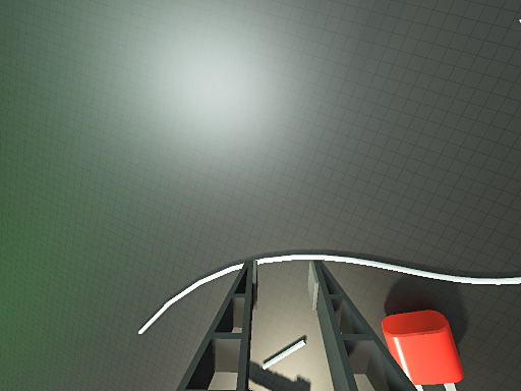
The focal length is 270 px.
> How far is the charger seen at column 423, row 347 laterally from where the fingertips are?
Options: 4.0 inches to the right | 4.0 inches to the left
4.0 inches to the right
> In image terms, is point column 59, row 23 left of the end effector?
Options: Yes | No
Yes
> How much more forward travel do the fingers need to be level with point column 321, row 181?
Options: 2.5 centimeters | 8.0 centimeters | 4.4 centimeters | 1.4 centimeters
8.0 centimeters
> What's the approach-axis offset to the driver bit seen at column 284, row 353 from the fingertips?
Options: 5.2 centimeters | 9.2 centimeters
5.2 centimeters
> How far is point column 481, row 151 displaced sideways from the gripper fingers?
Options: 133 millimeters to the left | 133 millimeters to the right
133 millimeters to the right
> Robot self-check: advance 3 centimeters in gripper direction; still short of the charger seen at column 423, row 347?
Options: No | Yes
No
